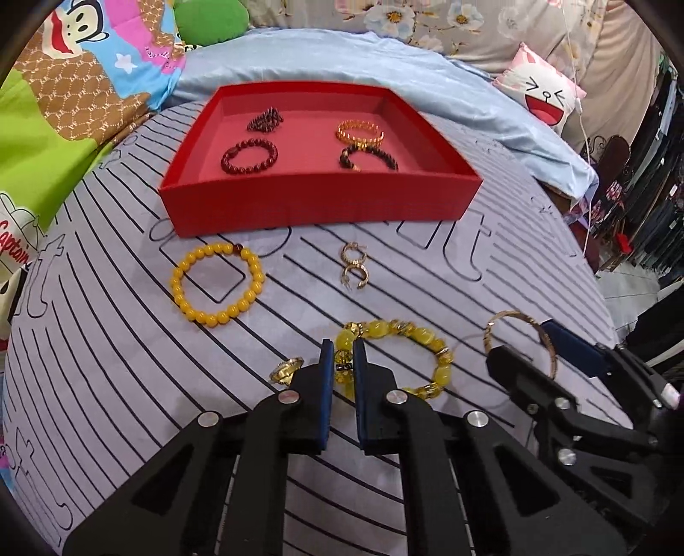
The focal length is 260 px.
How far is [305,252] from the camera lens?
18.2cm

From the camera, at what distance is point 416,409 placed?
7.0 centimetres

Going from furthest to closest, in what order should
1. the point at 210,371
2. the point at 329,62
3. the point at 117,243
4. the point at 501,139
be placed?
the point at 501,139, the point at 329,62, the point at 117,243, the point at 210,371

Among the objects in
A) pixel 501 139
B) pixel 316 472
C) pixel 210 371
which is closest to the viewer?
pixel 316 472

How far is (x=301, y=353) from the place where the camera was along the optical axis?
0.478 ft

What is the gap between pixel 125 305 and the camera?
5.42 inches

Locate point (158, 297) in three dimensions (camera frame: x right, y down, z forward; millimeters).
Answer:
(-125, 13, 146)

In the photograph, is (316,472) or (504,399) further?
(504,399)

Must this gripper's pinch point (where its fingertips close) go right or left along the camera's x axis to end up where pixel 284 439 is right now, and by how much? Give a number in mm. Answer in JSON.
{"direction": "left", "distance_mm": 17}

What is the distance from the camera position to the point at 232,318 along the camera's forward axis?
14.9 cm

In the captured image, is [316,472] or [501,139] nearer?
[316,472]

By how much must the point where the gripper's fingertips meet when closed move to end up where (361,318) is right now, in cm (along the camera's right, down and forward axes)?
(1.2, -1.0, 3.3)

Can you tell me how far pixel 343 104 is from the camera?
31.8 centimetres

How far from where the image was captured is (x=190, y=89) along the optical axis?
0.343 metres

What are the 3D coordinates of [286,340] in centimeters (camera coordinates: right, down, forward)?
(-3.2, 3.6, 14.8)

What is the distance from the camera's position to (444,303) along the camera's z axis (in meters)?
0.178

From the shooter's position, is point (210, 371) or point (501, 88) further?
point (501, 88)

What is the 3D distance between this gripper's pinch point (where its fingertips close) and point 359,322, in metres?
0.033

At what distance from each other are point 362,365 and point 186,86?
0.557 meters

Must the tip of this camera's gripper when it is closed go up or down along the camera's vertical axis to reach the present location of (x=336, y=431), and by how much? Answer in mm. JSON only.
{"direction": "down", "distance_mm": 47}

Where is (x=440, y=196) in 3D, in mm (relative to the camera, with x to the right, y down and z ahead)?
(78, -64, 191)

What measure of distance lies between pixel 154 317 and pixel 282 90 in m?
0.315

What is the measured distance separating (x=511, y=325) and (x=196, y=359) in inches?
8.81

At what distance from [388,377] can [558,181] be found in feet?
2.363

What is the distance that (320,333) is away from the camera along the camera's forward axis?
15.4 centimetres

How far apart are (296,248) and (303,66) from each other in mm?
426

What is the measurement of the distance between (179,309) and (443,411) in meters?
0.177
